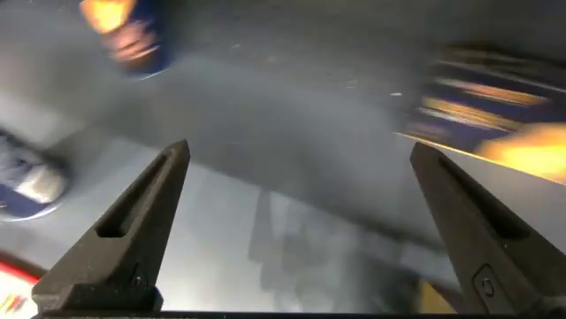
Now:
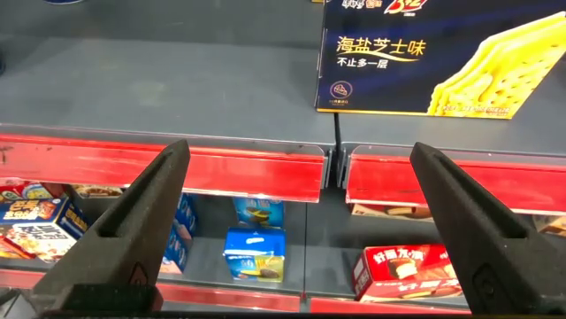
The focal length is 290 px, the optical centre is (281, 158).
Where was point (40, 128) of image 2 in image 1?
hidden
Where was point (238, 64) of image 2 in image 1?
[298, 245]
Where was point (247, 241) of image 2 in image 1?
out of view
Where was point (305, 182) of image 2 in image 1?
out of view
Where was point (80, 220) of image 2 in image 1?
hidden
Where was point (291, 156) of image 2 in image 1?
out of view
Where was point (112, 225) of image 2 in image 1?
on the gripper
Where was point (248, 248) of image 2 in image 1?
out of view
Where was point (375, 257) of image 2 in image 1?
out of view
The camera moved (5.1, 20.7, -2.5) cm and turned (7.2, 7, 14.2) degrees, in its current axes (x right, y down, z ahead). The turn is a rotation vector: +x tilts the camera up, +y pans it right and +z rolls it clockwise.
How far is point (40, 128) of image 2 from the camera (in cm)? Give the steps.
Match in image 1: hidden, so can't triangulate
Depth ≈ 22.9 cm
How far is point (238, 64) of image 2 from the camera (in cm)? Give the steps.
Match in image 1: (298, 245)
Lens distortion: small
Without the rotation = (298, 245) rotated by (-7.2, -7, -14.2) degrees = (289, 283)
Disparity in y = 283 - 64 = 219 px
Pixels from centre = 283 - 158 = 125 px
Depth = (focal length × move down - pixels from centre × move ahead) / disparity = (290 × 20.7 - 125 × (-2.5)) / 219 = (6003 - (-312.5)) / 219 = 6315.5 / 219 = 28.8 cm
